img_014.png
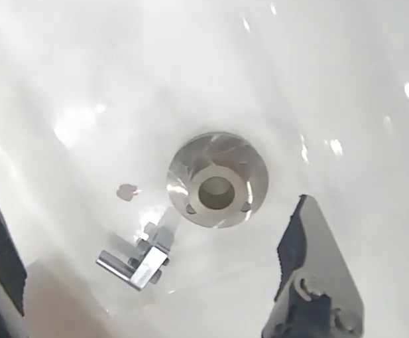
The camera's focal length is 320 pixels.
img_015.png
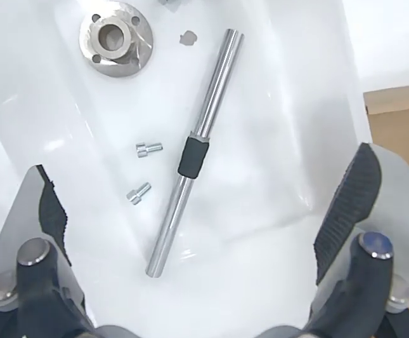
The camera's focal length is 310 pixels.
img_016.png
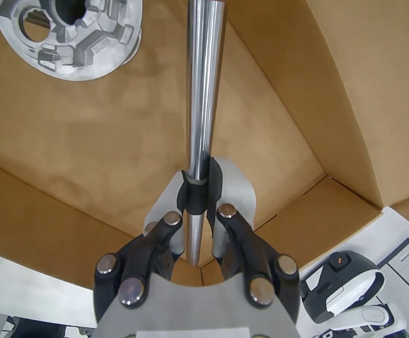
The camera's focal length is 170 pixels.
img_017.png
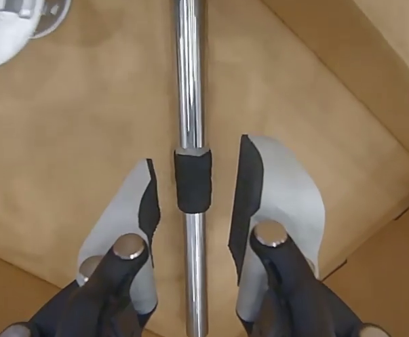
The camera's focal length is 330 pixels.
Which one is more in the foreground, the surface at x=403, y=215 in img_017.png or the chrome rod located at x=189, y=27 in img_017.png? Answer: The chrome rod located at x=189, y=27 in img_017.png
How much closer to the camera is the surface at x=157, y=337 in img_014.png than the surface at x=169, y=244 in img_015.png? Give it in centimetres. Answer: 6.2 cm
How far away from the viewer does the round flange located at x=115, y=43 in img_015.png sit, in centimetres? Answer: Approx. 22.7 cm
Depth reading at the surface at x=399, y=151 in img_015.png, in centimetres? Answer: Approx. 27.7 cm
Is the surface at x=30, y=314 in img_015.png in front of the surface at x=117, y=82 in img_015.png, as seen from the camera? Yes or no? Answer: Yes
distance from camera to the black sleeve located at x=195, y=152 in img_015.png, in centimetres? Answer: Approx. 26.1 cm
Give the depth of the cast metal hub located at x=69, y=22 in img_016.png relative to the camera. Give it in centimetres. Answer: Approx. 6.2 cm
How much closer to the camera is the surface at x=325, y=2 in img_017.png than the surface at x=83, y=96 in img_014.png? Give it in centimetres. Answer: 7.8 cm
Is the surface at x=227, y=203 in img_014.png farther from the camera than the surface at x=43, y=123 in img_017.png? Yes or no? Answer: Yes
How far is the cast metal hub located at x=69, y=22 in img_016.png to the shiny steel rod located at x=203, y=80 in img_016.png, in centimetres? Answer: Approx. 5.9 cm
